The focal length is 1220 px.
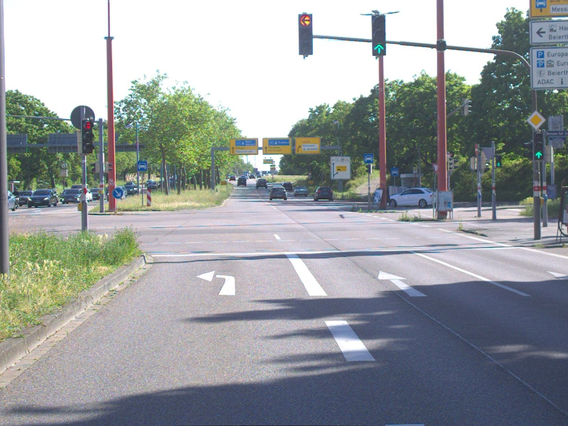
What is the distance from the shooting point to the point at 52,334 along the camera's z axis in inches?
466

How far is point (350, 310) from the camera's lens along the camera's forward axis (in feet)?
49.3

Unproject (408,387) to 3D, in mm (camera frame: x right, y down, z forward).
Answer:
(942, 1315, 9244)

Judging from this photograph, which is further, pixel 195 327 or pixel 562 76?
pixel 562 76

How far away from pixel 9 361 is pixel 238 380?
1.87 meters

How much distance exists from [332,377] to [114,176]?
60556 millimetres

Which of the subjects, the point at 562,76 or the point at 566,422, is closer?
the point at 566,422

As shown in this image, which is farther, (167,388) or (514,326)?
(514,326)

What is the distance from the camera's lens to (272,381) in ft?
32.0

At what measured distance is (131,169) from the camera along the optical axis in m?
66.5

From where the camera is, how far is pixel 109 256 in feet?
66.0

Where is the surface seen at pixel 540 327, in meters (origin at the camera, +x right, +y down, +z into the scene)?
(2.84, 1.26, 13.52)

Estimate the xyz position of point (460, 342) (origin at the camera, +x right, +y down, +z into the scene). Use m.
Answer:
(1.75, 1.27, 12.10)

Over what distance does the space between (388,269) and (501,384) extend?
12898mm

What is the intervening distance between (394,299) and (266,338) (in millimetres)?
4672

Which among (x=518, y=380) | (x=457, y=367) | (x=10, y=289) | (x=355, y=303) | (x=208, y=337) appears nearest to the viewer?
(x=518, y=380)

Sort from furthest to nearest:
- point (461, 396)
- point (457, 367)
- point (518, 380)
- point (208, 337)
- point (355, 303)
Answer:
1. point (355, 303)
2. point (208, 337)
3. point (457, 367)
4. point (518, 380)
5. point (461, 396)

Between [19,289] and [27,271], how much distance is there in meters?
0.33

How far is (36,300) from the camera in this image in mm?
12902

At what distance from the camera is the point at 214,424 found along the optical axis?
786 centimetres

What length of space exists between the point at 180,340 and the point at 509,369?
3379 millimetres

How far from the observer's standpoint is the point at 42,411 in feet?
27.2

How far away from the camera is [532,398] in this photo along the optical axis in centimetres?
894
